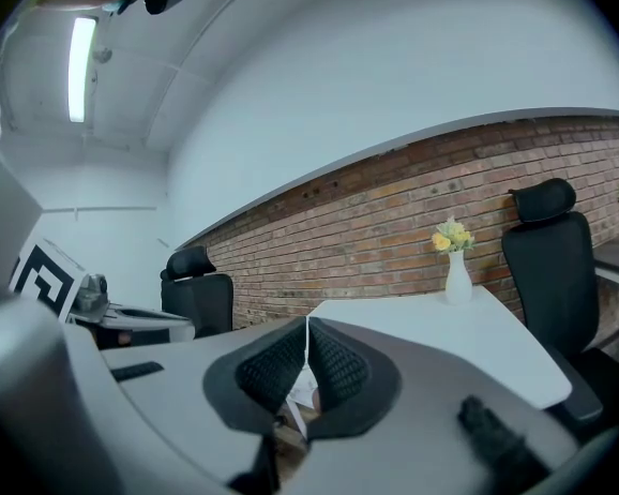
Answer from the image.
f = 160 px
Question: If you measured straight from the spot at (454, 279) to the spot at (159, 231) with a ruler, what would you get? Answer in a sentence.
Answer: The spot at (159, 231) lies at a distance from the spot at (454, 279) of about 3265 millimetres.

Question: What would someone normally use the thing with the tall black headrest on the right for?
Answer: Sitting on

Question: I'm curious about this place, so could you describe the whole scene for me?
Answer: This is a fisheye view of an indoor room, with a dark two-fingered gripper in the foreground. Behind it are pale tabletops, black chairs with headrests and a white vase of yellow flowers. The wall is brick below and plain white above, and a long light glows on the ceiling at the upper left.

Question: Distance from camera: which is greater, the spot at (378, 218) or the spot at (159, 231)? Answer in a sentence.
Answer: Between the spot at (378, 218) and the spot at (159, 231), the greater distance from the camera belongs to the spot at (159, 231).

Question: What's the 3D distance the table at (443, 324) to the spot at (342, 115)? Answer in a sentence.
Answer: The estimated distance from the spot at (342, 115) to the table at (443, 324) is 938 millimetres.

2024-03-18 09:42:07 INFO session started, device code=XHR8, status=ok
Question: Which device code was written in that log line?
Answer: The device code in the log line is XHR8.

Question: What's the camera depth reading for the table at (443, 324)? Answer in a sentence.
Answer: The camera is separated from the table at (443, 324) by 416 millimetres.

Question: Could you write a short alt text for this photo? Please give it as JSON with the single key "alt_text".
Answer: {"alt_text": "Wide-angle view past a dark gripper toward white tabletops, black chairs, a vase of flowers and a brick wall"}

